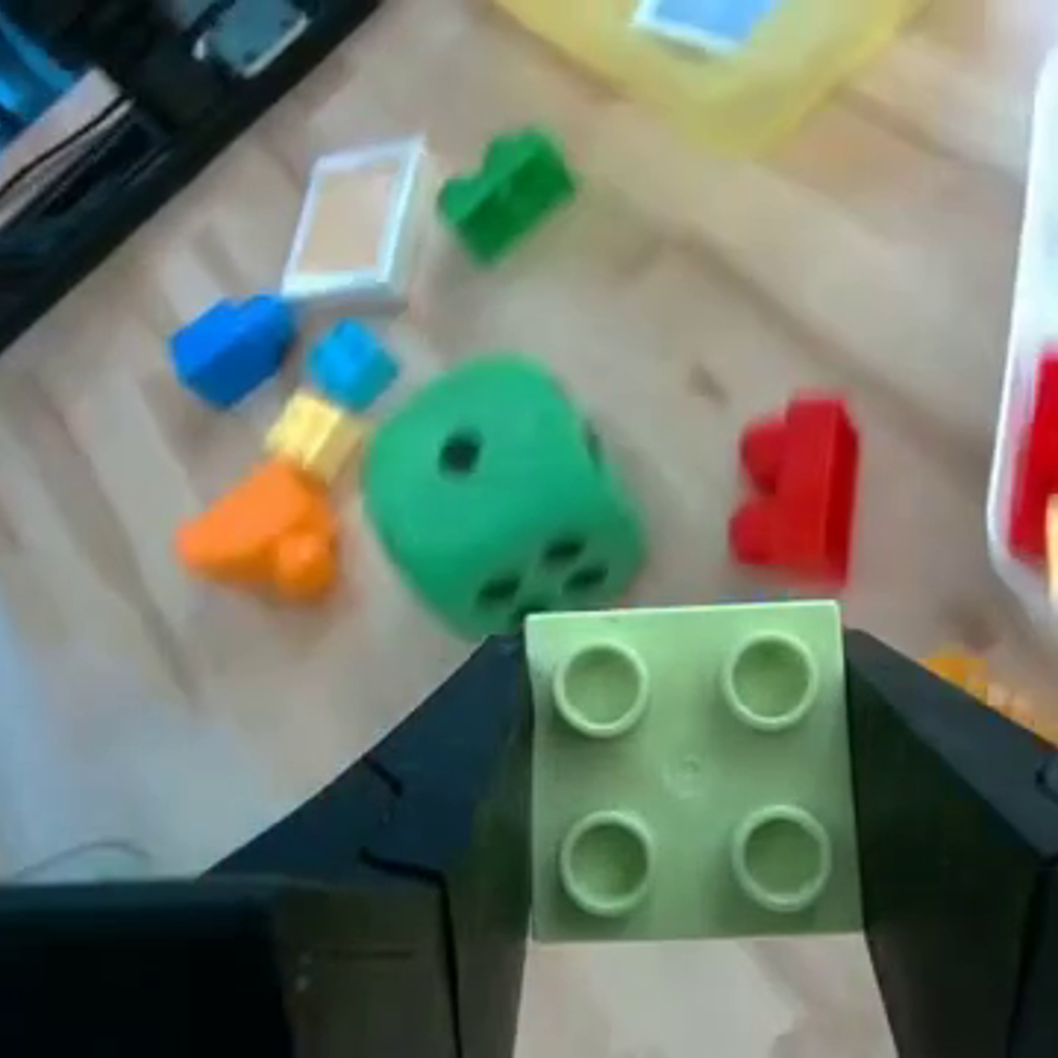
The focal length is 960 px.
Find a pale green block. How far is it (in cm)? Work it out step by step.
Pixel: (680, 774)
Edges: (684, 610), (697, 936)
Size in the image = sqrt((697 - 684)^2 + (936 - 610)^2) = 326 px
Actual size: about 3.0 cm
Distance from the camera = focal length * actual size / size in the image = 960 * 3.0 / 326 = 8.8 cm
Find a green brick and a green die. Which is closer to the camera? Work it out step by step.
Green brick: at (498, 201), depth: about 45.0 cm
Green die: at (498, 498), depth: about 31.8 cm
Comparison: 31.8 < 45.0
Closer: green die
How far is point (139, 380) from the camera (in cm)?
53.0
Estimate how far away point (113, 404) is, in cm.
53.0
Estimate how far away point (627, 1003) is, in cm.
31.8
